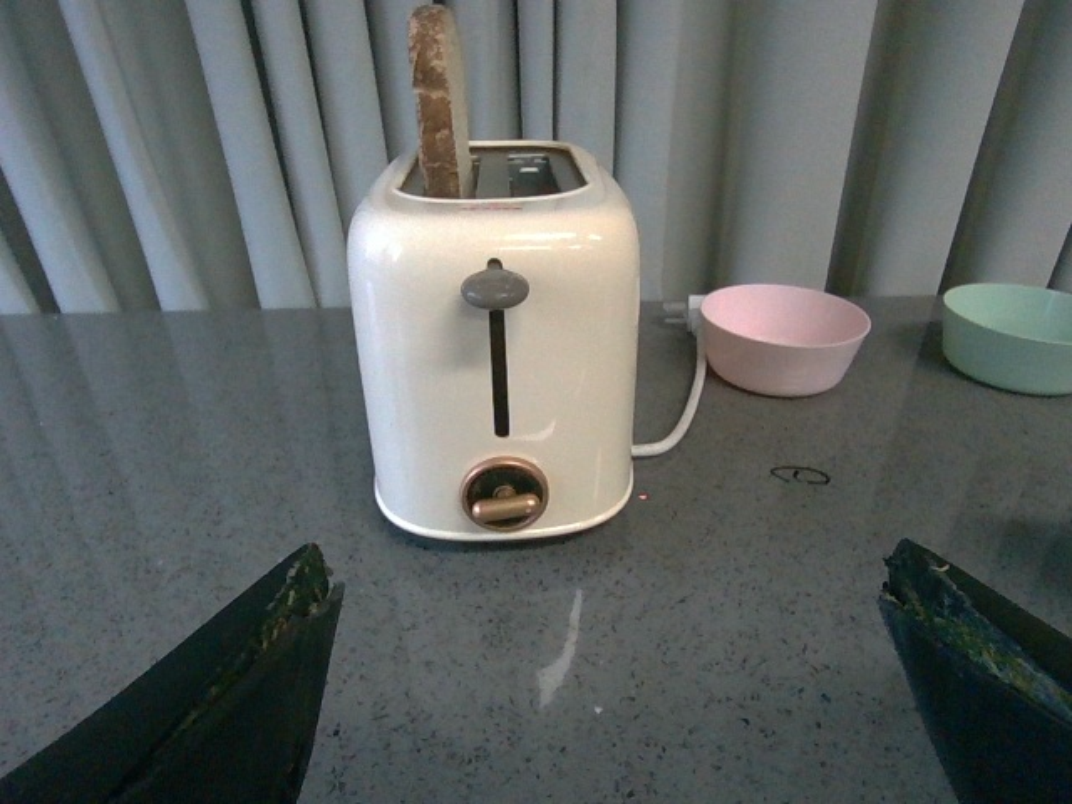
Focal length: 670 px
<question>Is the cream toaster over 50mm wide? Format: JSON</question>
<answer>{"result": true}</answer>
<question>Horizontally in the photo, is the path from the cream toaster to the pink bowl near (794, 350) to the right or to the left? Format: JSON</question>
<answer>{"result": "right"}</answer>
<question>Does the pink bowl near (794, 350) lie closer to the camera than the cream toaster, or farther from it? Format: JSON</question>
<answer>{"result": "farther"}</answer>
